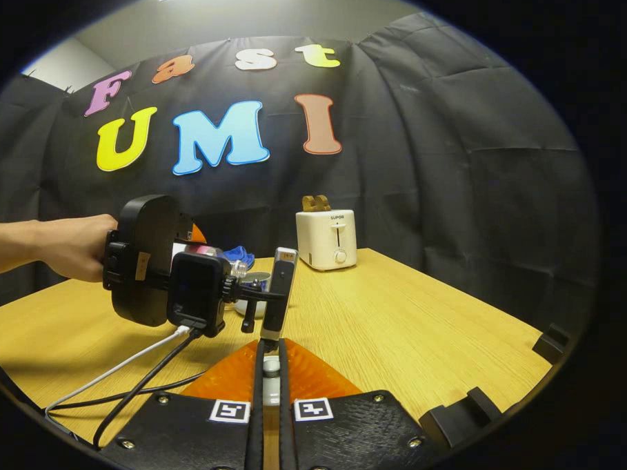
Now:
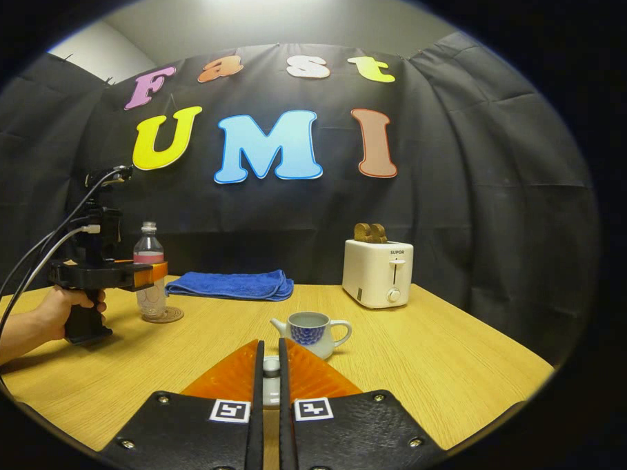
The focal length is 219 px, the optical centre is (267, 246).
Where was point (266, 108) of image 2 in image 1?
[216, 102]
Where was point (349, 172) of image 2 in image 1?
[295, 152]
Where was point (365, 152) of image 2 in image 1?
[310, 133]
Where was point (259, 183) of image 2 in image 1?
[213, 171]
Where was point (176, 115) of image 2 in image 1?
[134, 117]
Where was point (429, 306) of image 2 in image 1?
[379, 266]
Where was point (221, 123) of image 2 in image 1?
[175, 120]
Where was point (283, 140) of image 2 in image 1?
[232, 130]
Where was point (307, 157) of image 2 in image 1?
[254, 142]
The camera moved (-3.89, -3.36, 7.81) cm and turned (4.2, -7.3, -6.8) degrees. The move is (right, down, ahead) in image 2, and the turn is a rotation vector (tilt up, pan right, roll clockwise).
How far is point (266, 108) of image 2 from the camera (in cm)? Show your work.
Match in image 1: (216, 102)
Lens distortion: too large to triangulate
Estimated depth ≈ 68.4 cm
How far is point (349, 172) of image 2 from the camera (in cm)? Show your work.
Match in image 1: (295, 152)
Lens distortion: too large to triangulate
Estimated depth ≈ 67.2 cm
